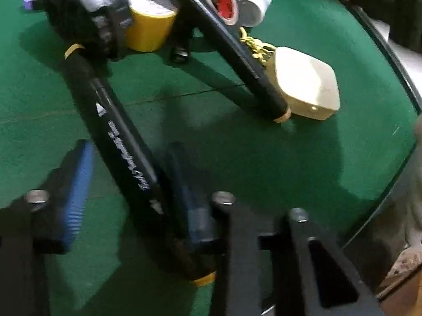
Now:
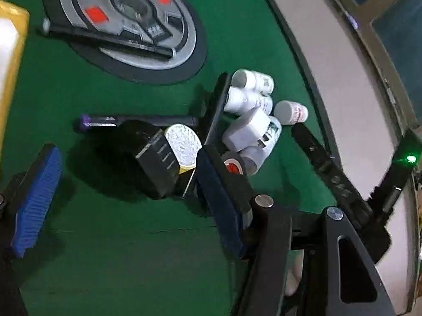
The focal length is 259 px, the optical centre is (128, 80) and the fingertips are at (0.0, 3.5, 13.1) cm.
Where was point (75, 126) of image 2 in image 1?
[21, 10]
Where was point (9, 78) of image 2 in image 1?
out of view
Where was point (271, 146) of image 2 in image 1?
out of view
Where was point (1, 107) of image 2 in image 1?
out of view
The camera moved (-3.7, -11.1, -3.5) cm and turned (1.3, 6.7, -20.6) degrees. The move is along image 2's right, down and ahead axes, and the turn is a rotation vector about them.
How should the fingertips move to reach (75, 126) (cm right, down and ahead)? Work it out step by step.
Match in image 1: (21, 10)
Lens distortion: large, but it mostly cancels out here
Without the rotation = (21, 10) rotated by (-1.3, -6.7, 20.6) degrees = (18, -27)
Disparity in y = -27 - 126 = -153 px
Pixels from centre = -27 - 80 = -107 px
Depth = (focal length · move down - pixels from centre · move ahead) / disparity = (259 · (-11.1) - (-107) · (-3.5)) / (-153) = (-2874.9 - 374.5) / (-153) = -3249.4 / (-153) = 21.2 cm
Right of the camera = (x - centre x) · depth / focal length = (75 - 128) · 21.2 / 259 = -4.3 cm
Down from the camera = (y - centre y) · depth / focal length = (126 - 80) · 21.2 / 259 = 3.8 cm
From the fingertips = (right, down, depth) - fingertips = (-4.3, 3.8, 21.2) - (0.0, 3.5, 13.1) = (-4.3, 0.3, 8.1) cm
Between the fingers? no
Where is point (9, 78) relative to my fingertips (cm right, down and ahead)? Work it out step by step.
Match in image 1: out of view, so can't triangulate
Estimated depth ≈ 17.0 cm
Right of the camera ≈ -8.4 cm
Down from the camera ≈ -0.1 cm
From the fingertips = (right, down, depth) - fingertips = (-8.4, -0.1, 17.0) - (0.0, 3.5, 13.1) = (-8.4, -3.6, 3.9) cm
Between the fingers? no
